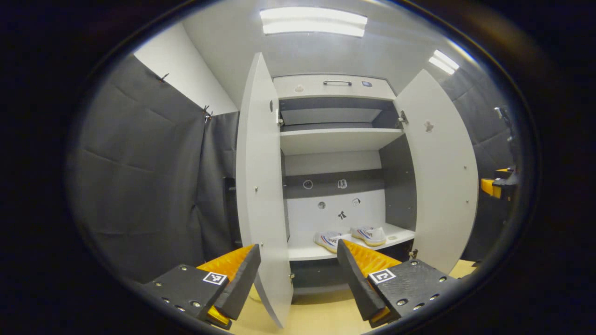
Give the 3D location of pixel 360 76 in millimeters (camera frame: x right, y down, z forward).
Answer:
(243, -407, 432)

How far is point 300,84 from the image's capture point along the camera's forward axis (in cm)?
44.1

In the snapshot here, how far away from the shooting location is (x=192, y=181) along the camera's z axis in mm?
852

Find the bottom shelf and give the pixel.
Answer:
(302, 251)

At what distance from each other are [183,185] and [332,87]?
3.390ft

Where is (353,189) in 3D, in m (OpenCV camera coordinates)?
(0.240, 0.098, 0.603)

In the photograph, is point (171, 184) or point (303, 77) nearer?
point (303, 77)

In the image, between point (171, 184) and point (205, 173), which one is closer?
point (171, 184)

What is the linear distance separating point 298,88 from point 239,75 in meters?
2.006

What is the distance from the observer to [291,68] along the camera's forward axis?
163.2cm

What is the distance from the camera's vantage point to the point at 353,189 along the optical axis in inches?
23.73

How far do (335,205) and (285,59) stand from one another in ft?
6.753

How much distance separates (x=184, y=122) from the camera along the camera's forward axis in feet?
2.706

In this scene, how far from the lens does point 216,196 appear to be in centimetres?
89.5

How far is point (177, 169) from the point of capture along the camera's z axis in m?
0.739

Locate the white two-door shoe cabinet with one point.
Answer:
[335,139]

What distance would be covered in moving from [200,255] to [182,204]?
41.3cm

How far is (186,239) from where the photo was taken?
2.091 ft

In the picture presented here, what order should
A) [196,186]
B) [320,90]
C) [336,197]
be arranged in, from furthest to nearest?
[196,186] > [336,197] > [320,90]
